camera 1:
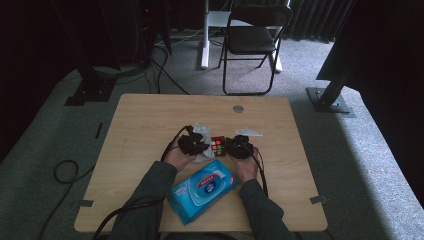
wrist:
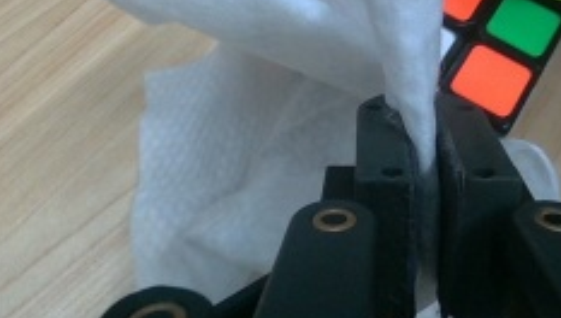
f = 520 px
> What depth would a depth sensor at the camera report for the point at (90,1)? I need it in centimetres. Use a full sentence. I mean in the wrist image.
The point at (90,1) has a depth from the camera of 19.8 cm.
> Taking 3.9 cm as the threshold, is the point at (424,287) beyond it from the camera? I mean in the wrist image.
yes
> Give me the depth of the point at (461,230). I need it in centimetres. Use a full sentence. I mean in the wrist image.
The estimated depth of the point at (461,230) from the camera is 7.2 cm.
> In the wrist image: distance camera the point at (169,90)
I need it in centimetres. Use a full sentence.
The range from the camera to the point at (169,90) is 17.7 cm.
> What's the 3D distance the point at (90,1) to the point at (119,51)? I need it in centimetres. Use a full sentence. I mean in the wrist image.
Measured in 3D, the distance from the point at (90,1) to the point at (119,51) is 2.5 cm.
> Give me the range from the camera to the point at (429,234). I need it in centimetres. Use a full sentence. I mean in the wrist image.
The point at (429,234) sits 8.5 cm from the camera.
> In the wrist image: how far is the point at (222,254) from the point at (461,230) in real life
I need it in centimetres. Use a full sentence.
Taking depth into account, the point at (461,230) and the point at (222,254) are 7.7 cm apart.
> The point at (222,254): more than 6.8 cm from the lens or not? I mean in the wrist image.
yes
